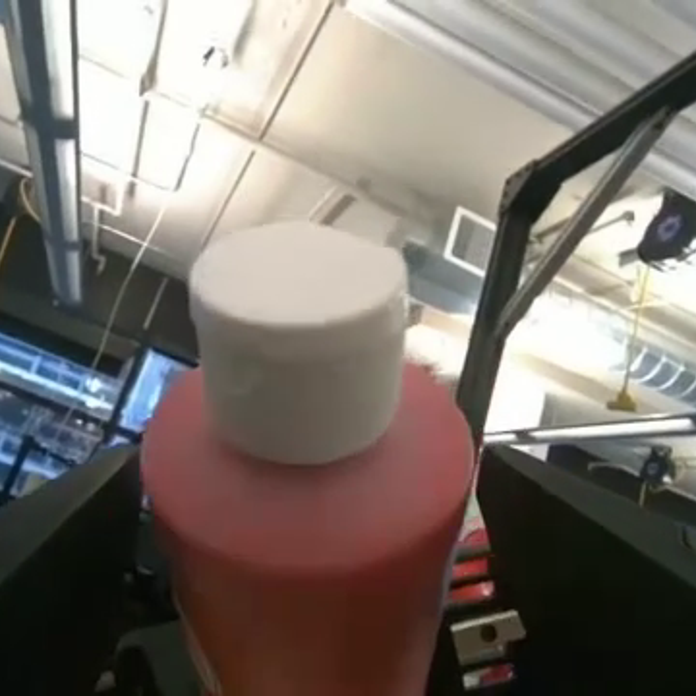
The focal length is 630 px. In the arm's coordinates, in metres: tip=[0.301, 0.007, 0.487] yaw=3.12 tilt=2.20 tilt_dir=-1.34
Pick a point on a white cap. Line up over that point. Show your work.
White cap: at (298, 287)
Where the gripper would land: (261, 670)
Gap right in the image: about -0.010 m, ignoring height (the point only appears right of the landing spot because of the viewpoint)
Gap up in the image: about -0.037 m, ignoring height (the point only appears above the landing spot because of the viewpoint)
Image right, in the arm's axes = (cos(yaw), sin(yaw)) = (cos(3.12), sin(3.12)) = (-1.000, 0.022)
Image up, in the arm's axes = (-sin(yaw), cos(yaw)) = (-0.022, -1.000)
Move = gap right * image right + gap up * image up = -0.010 * (-1.000, 0.022) + (-0.037) * (-0.022, -1.000) = (0.011, 0.037) m
New position = tip + move = (0.301, 0.007) + (0.011, 0.037) = (0.312, 0.044) m
Length of the move = sqrt(0.011^2 + 0.037^2) = 0.039 m
Lined up before the move (within 0.02 m)? 0.039 >= 0.02, so no
